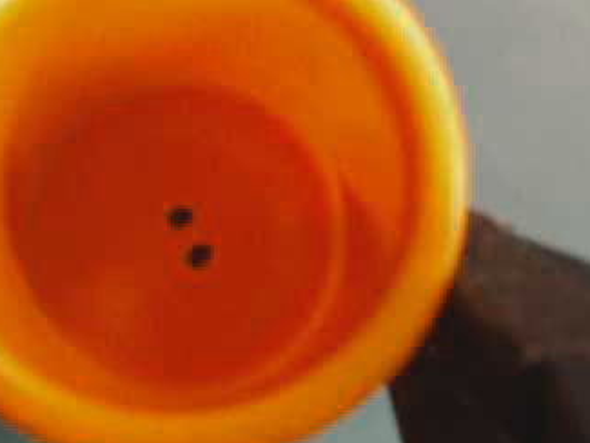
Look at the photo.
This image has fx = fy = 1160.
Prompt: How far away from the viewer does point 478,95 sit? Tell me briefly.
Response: 19.2 cm.

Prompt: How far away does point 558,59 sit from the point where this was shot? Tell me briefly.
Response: Maybe 19.5 cm.

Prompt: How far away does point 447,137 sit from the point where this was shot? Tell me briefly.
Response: Somewhere near 11.9 cm.

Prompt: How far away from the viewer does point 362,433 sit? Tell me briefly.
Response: It's 18.1 cm away.

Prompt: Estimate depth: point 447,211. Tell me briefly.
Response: 11.7 cm, roughly.

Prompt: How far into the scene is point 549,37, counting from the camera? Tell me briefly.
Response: It's about 19.6 cm away.

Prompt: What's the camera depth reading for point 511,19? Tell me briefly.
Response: Its depth is about 19.4 cm.

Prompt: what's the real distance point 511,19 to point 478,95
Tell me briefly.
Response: Estimated: 1.4 cm.

